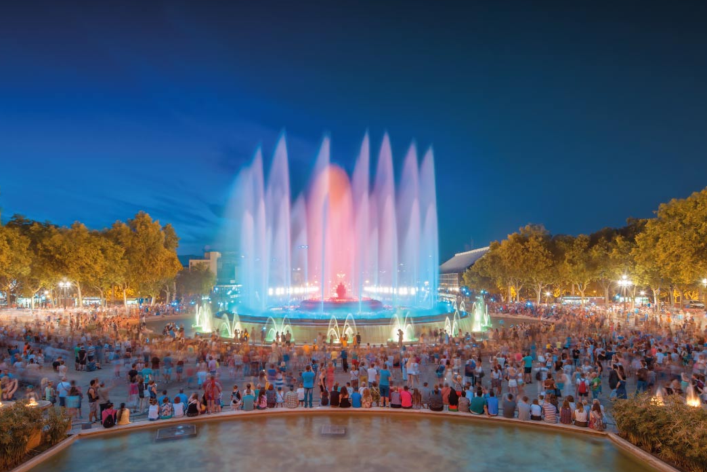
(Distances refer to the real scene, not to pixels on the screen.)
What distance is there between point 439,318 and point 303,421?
921 inches

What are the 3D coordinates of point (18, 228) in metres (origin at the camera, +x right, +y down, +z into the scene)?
(-42.88, -0.95, 53.46)

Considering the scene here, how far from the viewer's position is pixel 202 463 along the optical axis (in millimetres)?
10423

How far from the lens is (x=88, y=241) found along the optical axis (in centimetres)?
5584

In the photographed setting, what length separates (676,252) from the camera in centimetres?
4033

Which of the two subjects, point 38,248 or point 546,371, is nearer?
point 546,371

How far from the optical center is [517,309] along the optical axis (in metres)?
55.8

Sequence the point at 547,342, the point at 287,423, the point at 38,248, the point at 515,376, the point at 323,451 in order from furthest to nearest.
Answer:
the point at 38,248 → the point at 547,342 → the point at 515,376 → the point at 287,423 → the point at 323,451

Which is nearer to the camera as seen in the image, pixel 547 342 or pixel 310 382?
pixel 310 382

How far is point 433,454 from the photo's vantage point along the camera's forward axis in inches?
440

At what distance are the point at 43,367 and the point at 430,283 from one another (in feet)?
154

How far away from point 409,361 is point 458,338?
417 inches

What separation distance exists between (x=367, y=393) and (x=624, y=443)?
785cm

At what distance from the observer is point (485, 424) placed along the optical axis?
45.5 ft

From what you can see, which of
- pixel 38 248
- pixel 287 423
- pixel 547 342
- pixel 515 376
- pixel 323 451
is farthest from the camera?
pixel 38 248

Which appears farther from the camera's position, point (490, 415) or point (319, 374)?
point (319, 374)

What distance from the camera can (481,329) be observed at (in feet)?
133

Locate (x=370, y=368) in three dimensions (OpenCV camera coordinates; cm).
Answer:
(68, 553, 1773)

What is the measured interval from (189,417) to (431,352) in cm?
1421

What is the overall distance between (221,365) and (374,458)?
1464cm

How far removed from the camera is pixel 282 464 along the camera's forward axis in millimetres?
10340

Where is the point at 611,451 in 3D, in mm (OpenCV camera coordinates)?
(6927, 5825, 11645)

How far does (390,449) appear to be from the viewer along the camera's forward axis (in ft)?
37.6
